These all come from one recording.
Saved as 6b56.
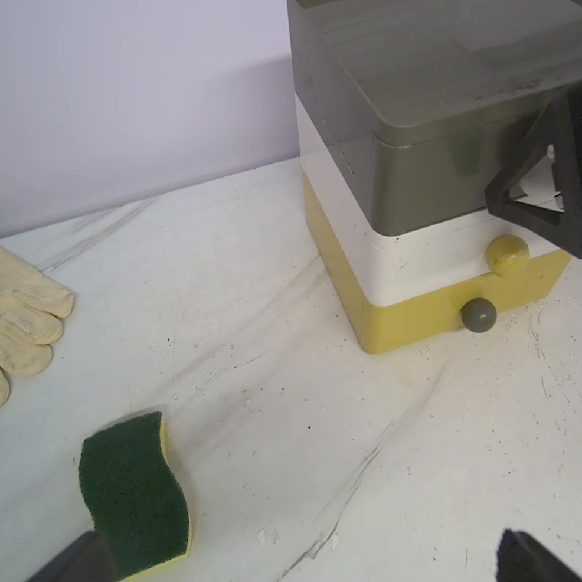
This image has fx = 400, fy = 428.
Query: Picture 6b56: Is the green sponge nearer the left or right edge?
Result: left
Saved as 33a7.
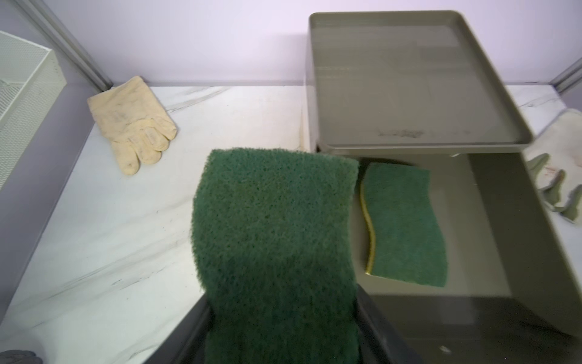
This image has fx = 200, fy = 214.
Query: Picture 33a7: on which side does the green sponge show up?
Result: right
